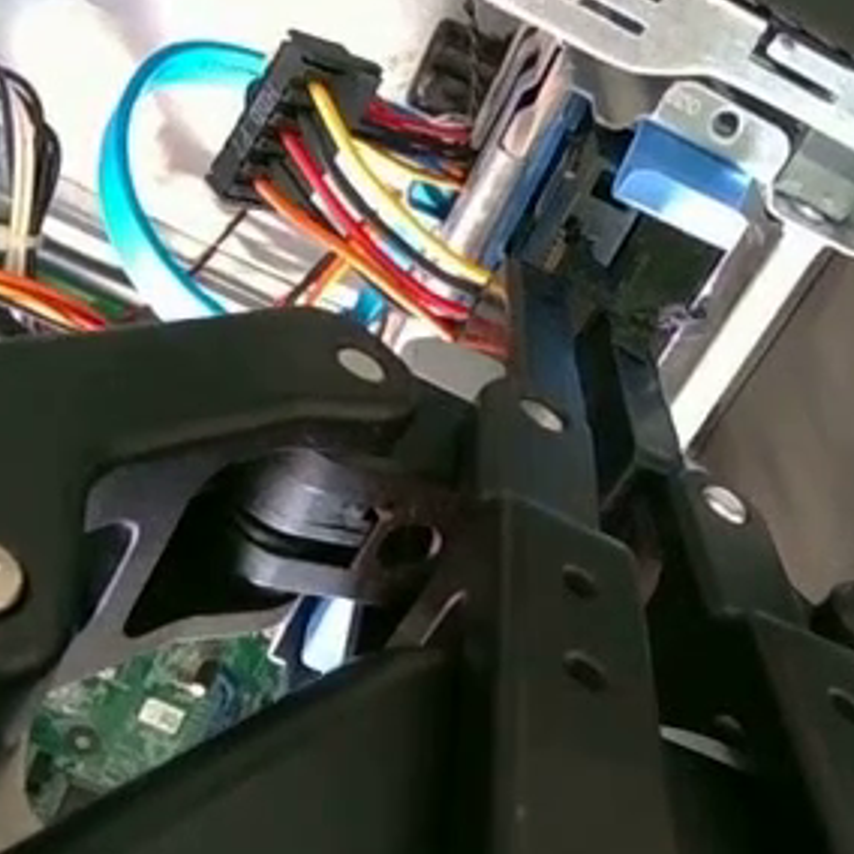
the blue rail at (x=669, y=166) measured width: 1.0 cm.
the blue rail at (x=669, y=166) span: 1.7 cm.
the blue rail at (x=669, y=166) distance from viewpoint: 14.8 cm.
